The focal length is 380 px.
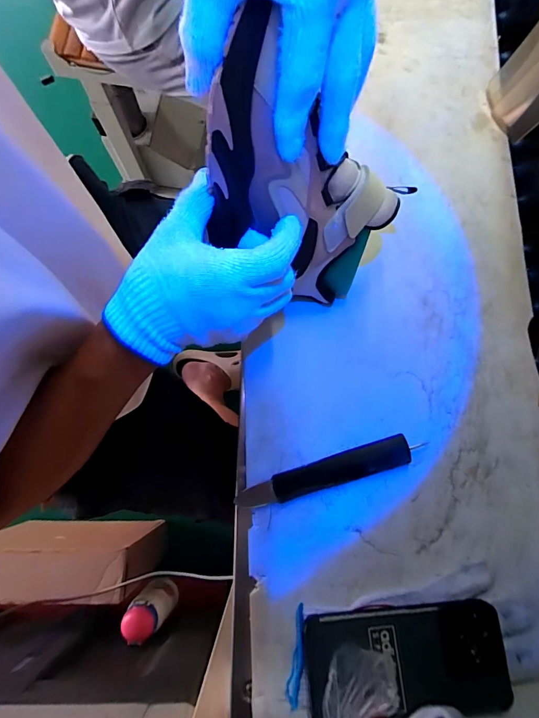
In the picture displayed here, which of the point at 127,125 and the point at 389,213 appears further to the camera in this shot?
the point at 127,125

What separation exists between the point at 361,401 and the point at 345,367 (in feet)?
0.126

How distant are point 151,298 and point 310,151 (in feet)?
0.525

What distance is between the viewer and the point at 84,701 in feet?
1.740

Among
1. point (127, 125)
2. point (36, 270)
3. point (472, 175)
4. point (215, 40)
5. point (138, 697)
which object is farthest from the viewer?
point (127, 125)

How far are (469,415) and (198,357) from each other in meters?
0.768

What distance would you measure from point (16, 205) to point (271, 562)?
0.342m

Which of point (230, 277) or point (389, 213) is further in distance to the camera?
point (389, 213)

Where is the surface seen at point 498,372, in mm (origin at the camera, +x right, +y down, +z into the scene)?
(230, 14, 369)

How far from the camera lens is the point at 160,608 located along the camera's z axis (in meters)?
0.811

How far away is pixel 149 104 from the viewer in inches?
41.54

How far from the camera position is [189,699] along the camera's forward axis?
51.6 centimetres

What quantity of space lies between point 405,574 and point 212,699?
30.0cm

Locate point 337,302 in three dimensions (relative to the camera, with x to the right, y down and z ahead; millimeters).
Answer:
(72, -59, 393)

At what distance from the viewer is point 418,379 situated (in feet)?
1.221

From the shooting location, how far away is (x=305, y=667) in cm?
30.9

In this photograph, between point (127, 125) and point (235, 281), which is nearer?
point (235, 281)

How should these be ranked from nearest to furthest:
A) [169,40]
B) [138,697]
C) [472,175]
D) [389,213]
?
[389,213]
[472,175]
[138,697]
[169,40]

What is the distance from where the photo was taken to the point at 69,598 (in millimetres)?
722

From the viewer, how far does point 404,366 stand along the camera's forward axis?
0.375 meters

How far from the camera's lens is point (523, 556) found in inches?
12.95

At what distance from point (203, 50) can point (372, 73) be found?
1.027 ft

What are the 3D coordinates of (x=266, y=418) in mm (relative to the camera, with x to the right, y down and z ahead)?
(-2, 58, 367)
